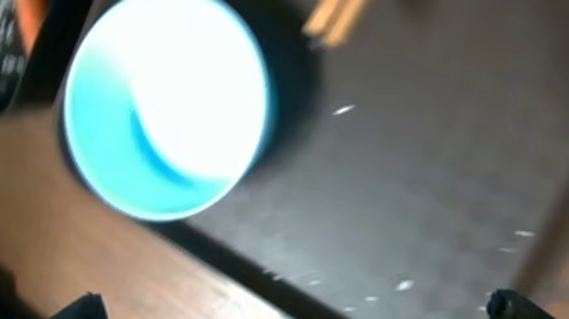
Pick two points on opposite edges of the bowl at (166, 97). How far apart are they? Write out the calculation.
True size ≈ 12.3 cm
Edge pixels: (86, 181), (244, 24)
Size in pixels = √((244 − 86)² + (181 − 24)²) = 223 px
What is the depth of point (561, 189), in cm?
26.7
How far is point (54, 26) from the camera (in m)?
0.343
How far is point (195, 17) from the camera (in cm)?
29.8
